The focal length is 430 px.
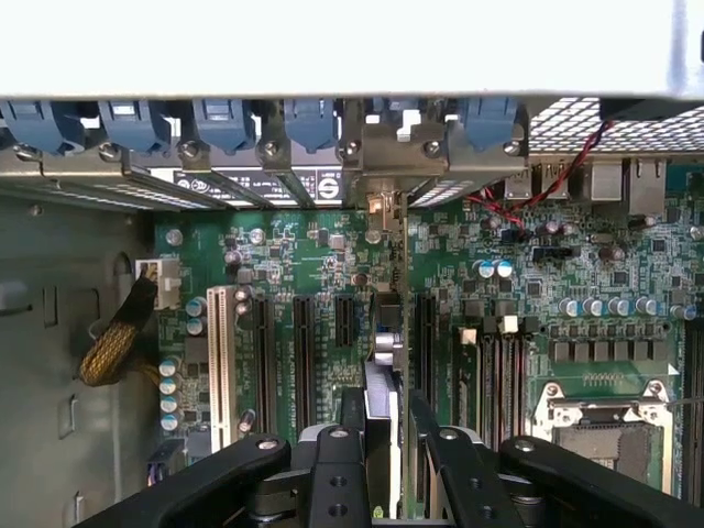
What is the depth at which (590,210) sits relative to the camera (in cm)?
22.0

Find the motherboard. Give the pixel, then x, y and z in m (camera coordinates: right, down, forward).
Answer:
(529, 275), at (0.092, 0.003, 0.222)

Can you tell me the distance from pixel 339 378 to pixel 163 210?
12.1 cm

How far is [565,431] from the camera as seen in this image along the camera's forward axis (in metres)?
0.224

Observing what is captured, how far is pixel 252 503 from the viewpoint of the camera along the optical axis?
9.3 cm

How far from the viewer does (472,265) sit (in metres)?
0.221

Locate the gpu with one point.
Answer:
[381, 385]

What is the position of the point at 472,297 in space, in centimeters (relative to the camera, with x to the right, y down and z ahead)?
(6.2, 1.5, 22.2)

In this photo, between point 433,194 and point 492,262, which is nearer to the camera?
point 433,194

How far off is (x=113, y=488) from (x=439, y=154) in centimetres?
19.5

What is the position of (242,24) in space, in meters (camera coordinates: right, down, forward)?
(-0.017, -0.038, 0.066)

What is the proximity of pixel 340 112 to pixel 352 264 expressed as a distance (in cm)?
12.1

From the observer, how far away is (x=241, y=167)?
111 millimetres

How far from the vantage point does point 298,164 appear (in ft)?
0.361

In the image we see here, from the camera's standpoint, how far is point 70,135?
0.099 m

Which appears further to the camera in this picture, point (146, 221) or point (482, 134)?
point (146, 221)

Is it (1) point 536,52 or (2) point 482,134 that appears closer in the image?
(1) point 536,52

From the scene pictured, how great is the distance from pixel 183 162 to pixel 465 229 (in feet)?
0.492

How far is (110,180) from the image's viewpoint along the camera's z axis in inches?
4.59
